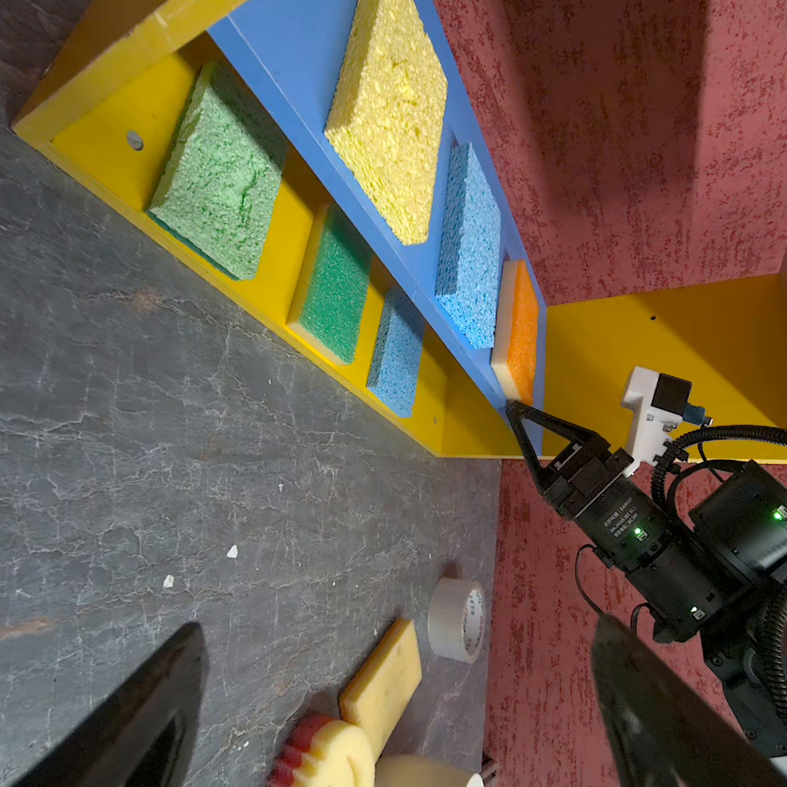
> If a vertical line swept across the image from left to right, which would it hit last: the light green sponge at 214,195 or the yellow sponge at 385,124?
The yellow sponge
> Put a dot at the midpoint of the yellow sponge at 385,124 and the light green sponge at 214,195: is the yellow sponge at 385,124 to the dot's right or left?
Right
